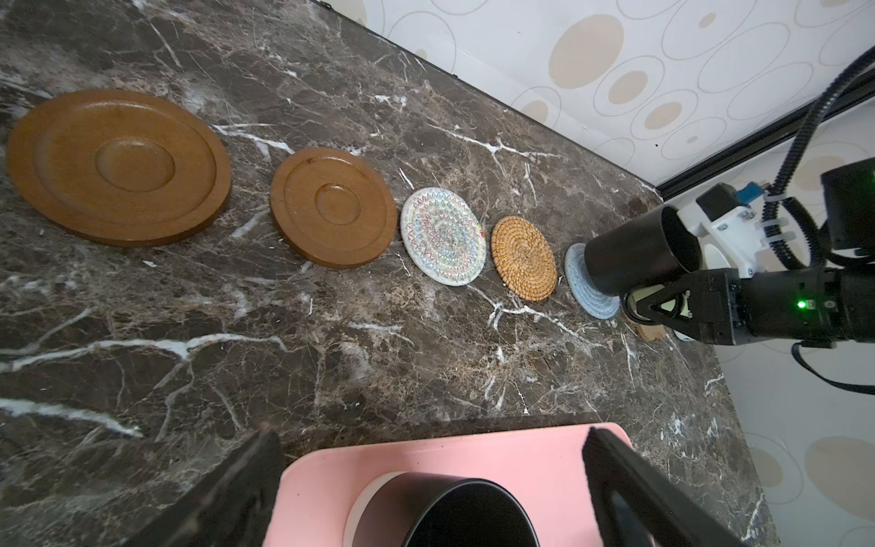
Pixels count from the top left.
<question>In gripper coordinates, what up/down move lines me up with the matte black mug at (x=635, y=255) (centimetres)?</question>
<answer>Down 5.6 cm</answer>
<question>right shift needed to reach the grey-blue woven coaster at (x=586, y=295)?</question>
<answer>Yes</answer>
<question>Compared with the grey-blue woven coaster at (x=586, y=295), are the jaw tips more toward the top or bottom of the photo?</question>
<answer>Bottom</answer>
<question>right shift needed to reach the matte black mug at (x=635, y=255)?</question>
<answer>Yes</answer>
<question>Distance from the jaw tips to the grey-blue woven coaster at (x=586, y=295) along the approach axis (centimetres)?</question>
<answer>About 29.7 cm</answer>
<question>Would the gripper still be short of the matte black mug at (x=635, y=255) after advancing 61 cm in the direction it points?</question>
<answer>No</answer>
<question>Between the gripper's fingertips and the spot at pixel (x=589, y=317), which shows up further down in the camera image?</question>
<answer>The gripper's fingertips</answer>
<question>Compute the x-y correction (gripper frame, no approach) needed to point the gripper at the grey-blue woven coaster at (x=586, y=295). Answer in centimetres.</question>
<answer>Right 21.2 cm / down 12.3 cm</answer>
